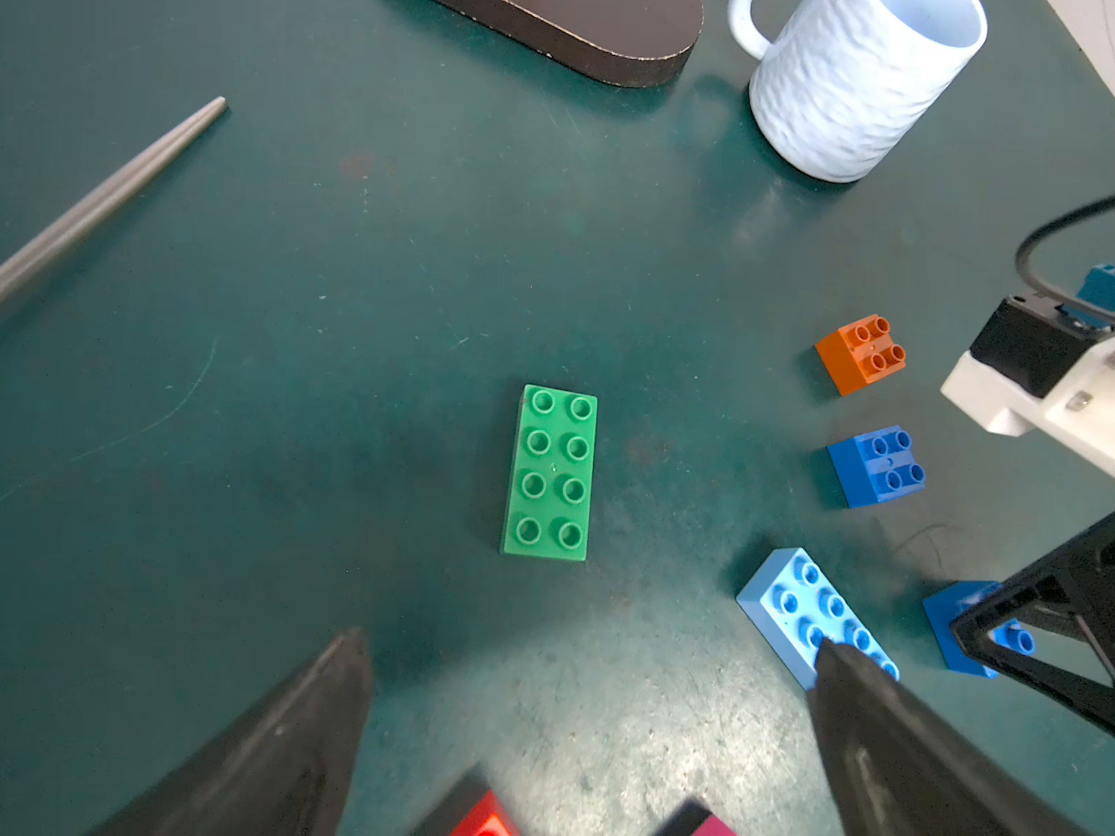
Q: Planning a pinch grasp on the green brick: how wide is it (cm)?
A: 3.1
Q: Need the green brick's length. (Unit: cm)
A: 6.3
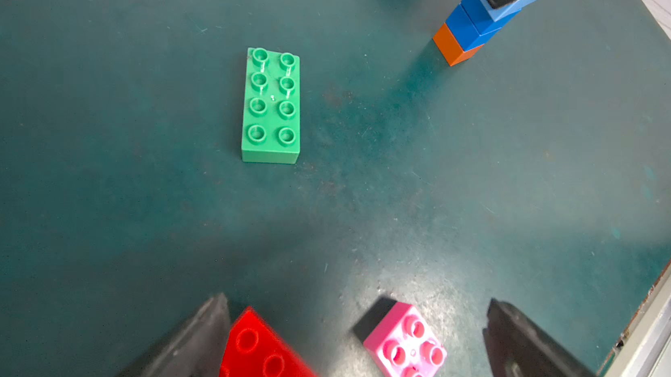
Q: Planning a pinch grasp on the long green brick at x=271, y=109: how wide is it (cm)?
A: 3.0
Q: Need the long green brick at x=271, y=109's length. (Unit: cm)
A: 6.5
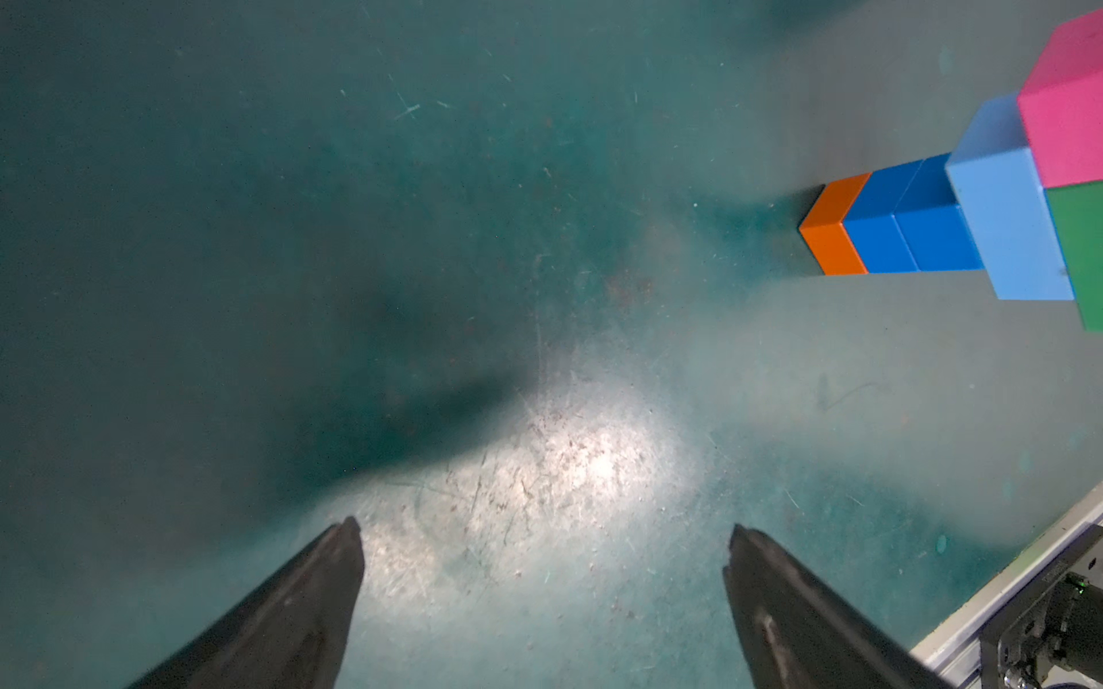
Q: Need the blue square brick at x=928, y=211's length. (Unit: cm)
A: 3.7
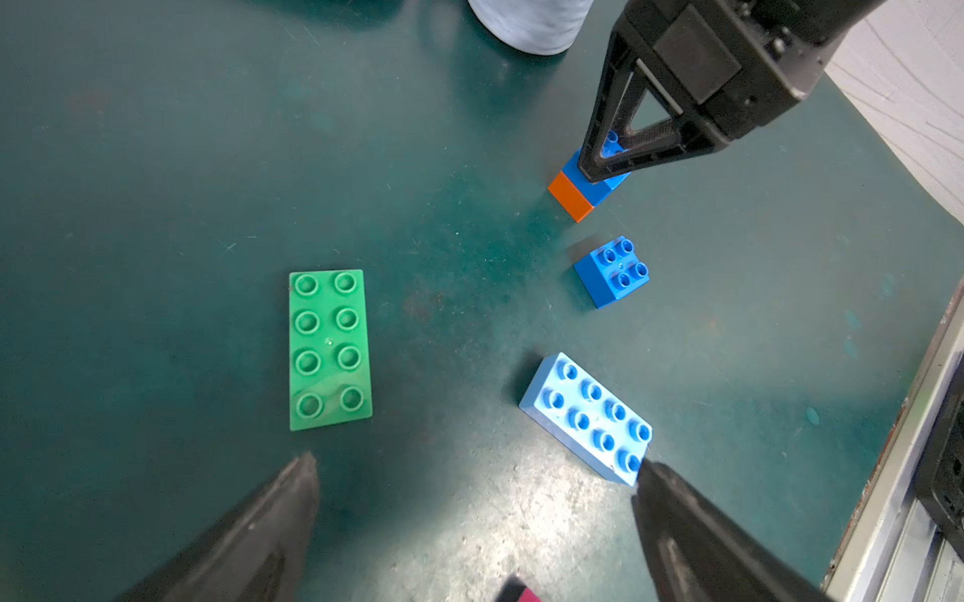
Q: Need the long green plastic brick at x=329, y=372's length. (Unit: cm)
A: 6.3
